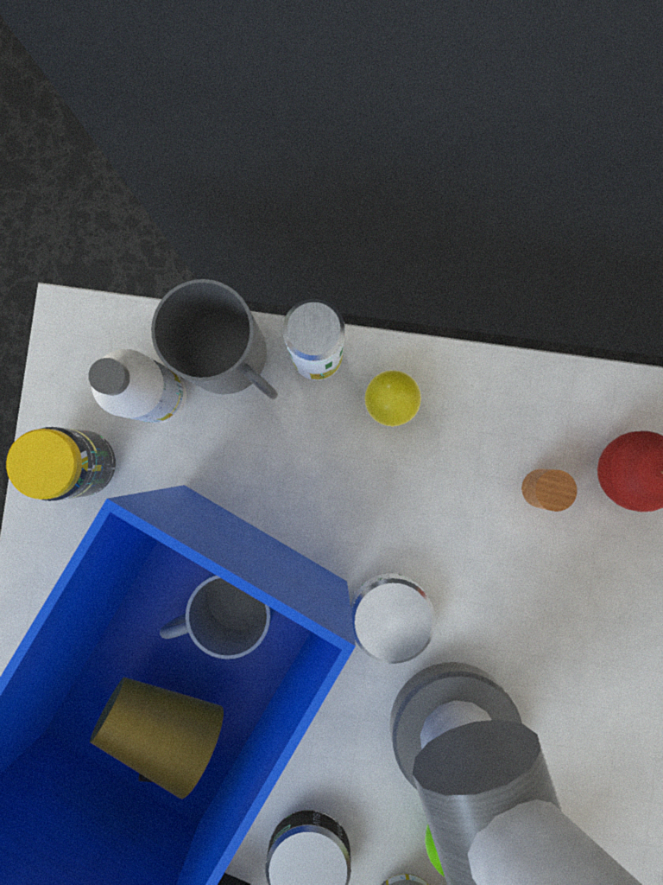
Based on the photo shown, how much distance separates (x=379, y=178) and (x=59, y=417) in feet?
1.55

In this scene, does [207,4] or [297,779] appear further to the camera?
[297,779]

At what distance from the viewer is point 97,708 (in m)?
0.63

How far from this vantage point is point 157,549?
630 mm

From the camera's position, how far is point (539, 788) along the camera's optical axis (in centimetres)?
42.2

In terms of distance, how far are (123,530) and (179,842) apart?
0.34m

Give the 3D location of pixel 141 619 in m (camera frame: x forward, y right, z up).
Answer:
(0.628, -0.199, -0.185)

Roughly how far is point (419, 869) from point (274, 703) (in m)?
0.24

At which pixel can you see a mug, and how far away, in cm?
[211,338], 63.5 cm

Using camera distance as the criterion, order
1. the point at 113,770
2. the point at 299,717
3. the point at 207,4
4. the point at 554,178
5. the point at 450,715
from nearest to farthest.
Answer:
the point at 299,717 < the point at 207,4 < the point at 450,715 < the point at 113,770 < the point at 554,178

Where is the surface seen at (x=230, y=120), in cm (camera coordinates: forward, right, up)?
(65.9, -11.2, 35.4)

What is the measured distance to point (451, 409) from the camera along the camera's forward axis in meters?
0.64

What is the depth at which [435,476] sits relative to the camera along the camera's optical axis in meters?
0.64

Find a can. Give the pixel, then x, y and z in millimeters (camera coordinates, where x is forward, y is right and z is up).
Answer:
[392, 618], at (597, 61, -175)

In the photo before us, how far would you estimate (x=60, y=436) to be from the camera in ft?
1.77

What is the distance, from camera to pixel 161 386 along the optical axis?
1.790 ft

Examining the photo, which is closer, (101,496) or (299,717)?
(299,717)

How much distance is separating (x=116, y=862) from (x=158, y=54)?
2.390 ft

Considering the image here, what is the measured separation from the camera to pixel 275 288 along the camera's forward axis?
1310mm
